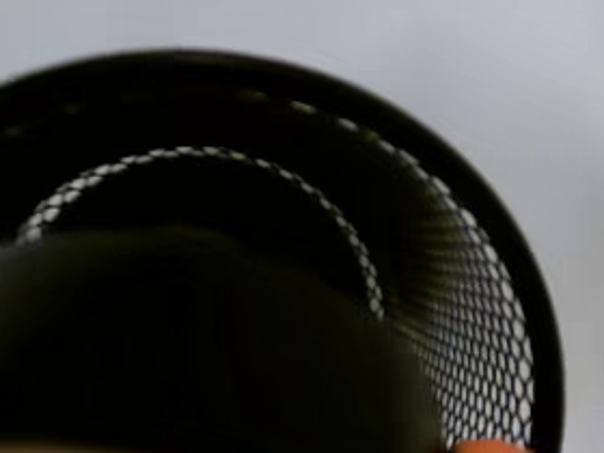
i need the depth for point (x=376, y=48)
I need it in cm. roughly 20.1 centimeters
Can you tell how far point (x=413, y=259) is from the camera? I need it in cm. roughly 15.6 centimeters
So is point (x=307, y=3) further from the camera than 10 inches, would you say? no
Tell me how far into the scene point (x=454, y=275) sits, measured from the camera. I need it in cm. roughly 12.6 centimeters
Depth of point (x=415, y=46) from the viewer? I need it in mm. roughly 203 millimeters
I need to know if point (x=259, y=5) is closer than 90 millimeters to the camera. no
